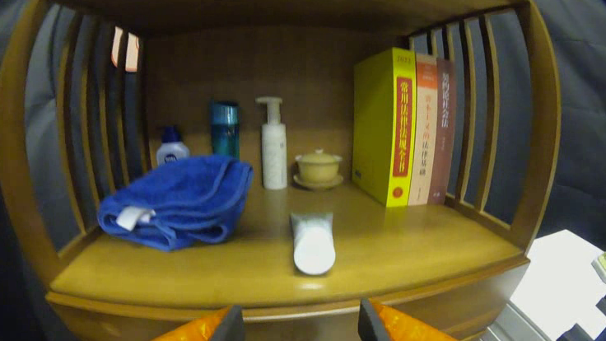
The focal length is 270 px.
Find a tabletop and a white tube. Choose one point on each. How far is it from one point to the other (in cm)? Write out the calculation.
Tabletop: pixel (408, 250), depth ≈ 27.8 cm
White tube: pixel (313, 242), depth ≈ 25.4 cm
Gap in the image plane ≈ 10.9 cm
Depth gap = 27.8 - 25.4 = 2.4 cm
Total distance = √(gap in the image plane² + depth gap²) = √(10.9² + 2.4²) = 11.2 cm
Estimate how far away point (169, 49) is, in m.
0.391
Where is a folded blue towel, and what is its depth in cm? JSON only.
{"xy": [178, 201], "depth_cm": 27.9}
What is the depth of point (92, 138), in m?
0.284
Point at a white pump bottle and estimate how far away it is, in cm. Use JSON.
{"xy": [273, 143], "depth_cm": 46.7}
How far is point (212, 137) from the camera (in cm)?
45.4
